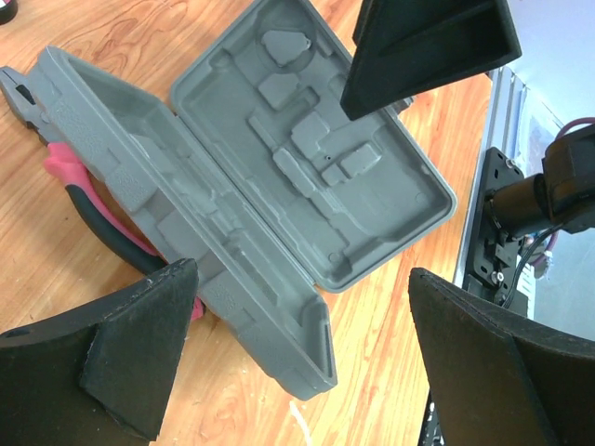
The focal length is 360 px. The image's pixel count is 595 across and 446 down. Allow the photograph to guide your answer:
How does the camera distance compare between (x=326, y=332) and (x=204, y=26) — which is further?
(x=204, y=26)

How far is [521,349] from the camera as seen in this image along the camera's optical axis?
0.235 ft

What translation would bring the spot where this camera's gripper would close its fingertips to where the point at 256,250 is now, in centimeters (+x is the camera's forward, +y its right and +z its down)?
(9.3, -3.1, -0.2)

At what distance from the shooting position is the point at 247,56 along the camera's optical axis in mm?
260

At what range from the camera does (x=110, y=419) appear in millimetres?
86

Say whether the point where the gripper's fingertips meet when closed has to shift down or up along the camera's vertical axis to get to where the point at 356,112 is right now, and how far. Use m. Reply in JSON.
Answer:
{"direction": "up", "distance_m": 0.076}

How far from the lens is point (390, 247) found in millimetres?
273

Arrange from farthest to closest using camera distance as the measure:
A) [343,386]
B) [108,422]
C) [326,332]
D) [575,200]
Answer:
[575,200] → [343,386] → [326,332] → [108,422]

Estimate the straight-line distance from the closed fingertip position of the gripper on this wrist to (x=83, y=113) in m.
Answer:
0.114

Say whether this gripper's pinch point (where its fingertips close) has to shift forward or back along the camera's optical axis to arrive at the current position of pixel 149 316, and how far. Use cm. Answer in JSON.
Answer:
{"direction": "back", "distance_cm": 4.3}

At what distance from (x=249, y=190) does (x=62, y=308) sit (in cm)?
14.1

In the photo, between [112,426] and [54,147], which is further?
[54,147]

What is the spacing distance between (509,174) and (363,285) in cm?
30.5

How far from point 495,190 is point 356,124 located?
0.941ft

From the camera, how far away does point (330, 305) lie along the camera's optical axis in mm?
299

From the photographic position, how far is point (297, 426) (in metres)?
0.256

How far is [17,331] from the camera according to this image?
0.077 metres

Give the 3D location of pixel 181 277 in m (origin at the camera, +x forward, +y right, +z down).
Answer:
(0.132, -0.044, 0.019)

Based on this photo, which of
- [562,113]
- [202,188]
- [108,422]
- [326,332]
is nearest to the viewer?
[108,422]

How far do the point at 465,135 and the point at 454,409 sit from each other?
444 mm

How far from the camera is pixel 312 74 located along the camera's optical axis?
0.256 metres

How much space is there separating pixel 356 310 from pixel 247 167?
0.149m

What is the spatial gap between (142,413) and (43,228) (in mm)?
166

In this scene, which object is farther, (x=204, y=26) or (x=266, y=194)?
(x=204, y=26)

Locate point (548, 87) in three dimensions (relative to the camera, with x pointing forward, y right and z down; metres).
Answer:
(0.608, 0.417, -0.235)

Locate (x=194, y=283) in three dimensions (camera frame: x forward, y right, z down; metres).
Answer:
(0.148, -0.044, 0.024)

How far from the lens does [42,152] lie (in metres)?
0.227
